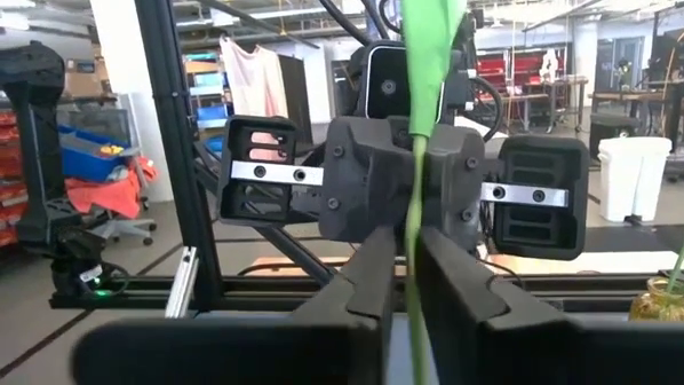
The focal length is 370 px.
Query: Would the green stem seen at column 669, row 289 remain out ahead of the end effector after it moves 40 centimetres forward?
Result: No.
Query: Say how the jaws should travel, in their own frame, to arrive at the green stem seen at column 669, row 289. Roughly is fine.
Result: It's 28 centimetres right, 17 centimetres down and 20 centimetres forward.
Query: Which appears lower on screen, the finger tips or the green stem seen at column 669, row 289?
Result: The green stem seen at column 669, row 289 is lower in the 2D image.
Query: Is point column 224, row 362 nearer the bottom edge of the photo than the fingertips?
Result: Yes.
